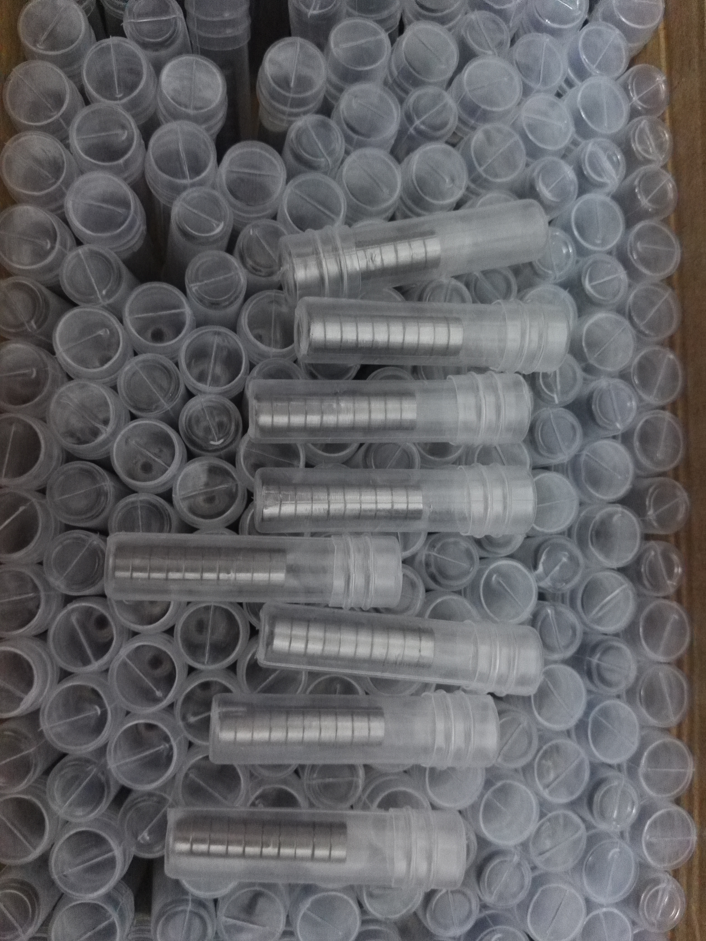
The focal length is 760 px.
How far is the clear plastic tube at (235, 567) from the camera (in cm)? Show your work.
Opposite edges: (104, 570), (402, 574)
Actual size ~ 8.9 cm
Size in pixels = sqrt((402 - 104)**2 + (574 - 570)**2) = 298 px
Distance = focal length * actual size / size in pixels = 760 * 8.9 / 298 = 22.7 cm
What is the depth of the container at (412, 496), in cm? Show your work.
Opposite edges: (254, 499), (537, 499)
Actual size ~ 8.8 cm
Size in pixels = 537 - 254 = 283 px
Distance = focal length * actual size / size in pixels = 760 * 8.8 / 283 = 23.6 cm
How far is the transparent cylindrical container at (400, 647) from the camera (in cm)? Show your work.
Opposite edges: (260, 636), (543, 662)
Actual size ~ 8.8 cm
Size in pixels = sqrt((543 - 260)**2 + (662 - 636)**2) = 284 px
Distance = focal length * actual size / size in pixels = 760 * 8.8 / 284 = 23.5 cm
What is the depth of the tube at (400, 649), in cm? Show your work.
Opposite edges: (259, 634), (544, 661)
Actual size ~ 8.8 cm
Size in pixels = sqrt((544 - 259)**2 + (661 - 634)**2) = 286 px
Distance = focal length * actual size / size in pixels = 760 * 8.8 / 286 = 23.4 cm
